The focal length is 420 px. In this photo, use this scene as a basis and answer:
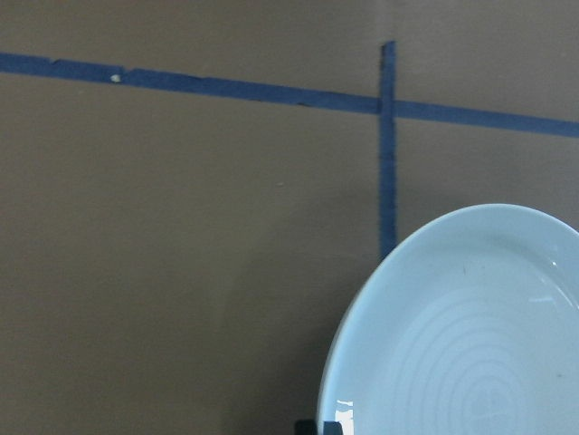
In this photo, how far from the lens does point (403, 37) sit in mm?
267

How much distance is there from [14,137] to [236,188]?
4.33 inches

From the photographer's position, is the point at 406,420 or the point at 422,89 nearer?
the point at 406,420

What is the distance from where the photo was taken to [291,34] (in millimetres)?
250

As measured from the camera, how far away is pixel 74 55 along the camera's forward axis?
219mm

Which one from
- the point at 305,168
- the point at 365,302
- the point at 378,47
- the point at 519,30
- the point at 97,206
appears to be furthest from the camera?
the point at 519,30

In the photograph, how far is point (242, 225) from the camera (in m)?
0.221

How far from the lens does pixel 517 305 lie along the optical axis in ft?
0.709

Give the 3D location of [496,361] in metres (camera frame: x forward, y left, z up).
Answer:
(0.209, -0.103, -0.070)

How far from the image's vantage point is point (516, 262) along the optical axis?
0.215 metres

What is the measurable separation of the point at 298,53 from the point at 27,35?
0.471 ft

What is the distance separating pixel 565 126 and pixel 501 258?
135 mm

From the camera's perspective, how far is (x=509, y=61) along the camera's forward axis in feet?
0.930

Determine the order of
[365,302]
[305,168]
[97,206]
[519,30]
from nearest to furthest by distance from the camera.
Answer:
[365,302], [97,206], [305,168], [519,30]

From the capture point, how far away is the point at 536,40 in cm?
29.4

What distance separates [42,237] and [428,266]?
0.600 feet

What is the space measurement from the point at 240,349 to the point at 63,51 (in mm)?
178

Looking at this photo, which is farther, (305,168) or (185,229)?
(305,168)

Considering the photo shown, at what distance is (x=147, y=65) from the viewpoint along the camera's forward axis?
22.6 centimetres

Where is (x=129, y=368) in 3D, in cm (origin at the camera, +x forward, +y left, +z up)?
(19.6, 7.5, -6.9)

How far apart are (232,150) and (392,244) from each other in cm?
10.3

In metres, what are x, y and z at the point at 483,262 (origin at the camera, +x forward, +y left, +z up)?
(0.210, -0.097, -0.021)

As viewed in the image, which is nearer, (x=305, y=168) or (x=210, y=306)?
(x=210, y=306)
